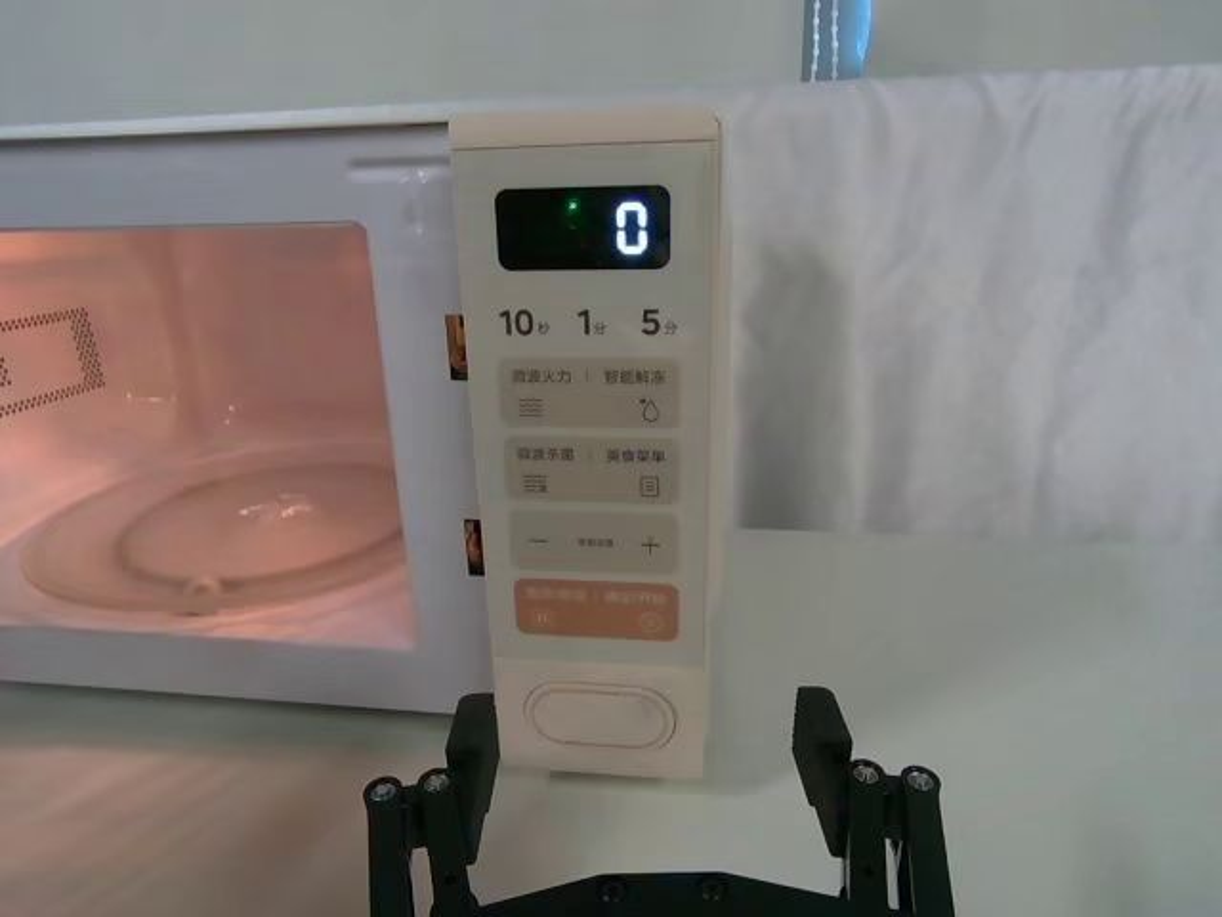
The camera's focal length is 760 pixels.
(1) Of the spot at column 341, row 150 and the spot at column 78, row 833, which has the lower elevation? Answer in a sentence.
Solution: It's the spot at column 78, row 833.
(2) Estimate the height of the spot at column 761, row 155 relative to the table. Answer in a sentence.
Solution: Its height is 24.9 cm.
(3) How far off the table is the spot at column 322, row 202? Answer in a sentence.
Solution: It's 22.7 cm up.
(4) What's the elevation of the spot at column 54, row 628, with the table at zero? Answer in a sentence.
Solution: It's 4.6 cm up.
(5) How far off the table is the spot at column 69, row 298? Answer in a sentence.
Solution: Its height is 16.6 cm.
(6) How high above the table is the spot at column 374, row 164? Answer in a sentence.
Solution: Its height is 23.7 cm.
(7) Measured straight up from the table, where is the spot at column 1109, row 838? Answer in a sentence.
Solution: It's 0.0 cm up.
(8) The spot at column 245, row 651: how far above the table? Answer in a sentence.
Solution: It's 4.3 cm up.
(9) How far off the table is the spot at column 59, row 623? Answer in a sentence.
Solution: Its height is 4.7 cm.
